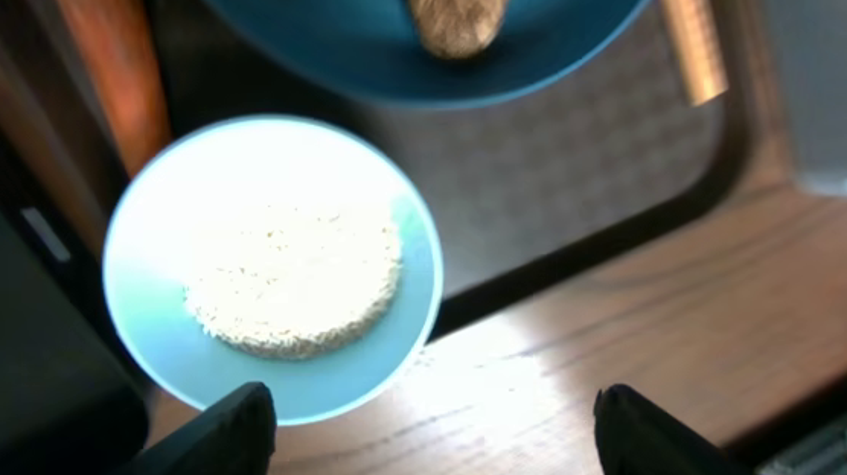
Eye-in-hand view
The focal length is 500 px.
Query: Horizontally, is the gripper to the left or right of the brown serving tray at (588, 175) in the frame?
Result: left
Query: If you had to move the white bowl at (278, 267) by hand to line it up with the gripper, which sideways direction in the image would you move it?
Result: right
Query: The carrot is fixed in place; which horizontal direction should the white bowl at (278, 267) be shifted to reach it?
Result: left
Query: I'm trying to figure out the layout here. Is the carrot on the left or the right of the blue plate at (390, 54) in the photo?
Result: left
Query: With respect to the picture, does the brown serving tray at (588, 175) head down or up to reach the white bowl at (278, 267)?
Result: down
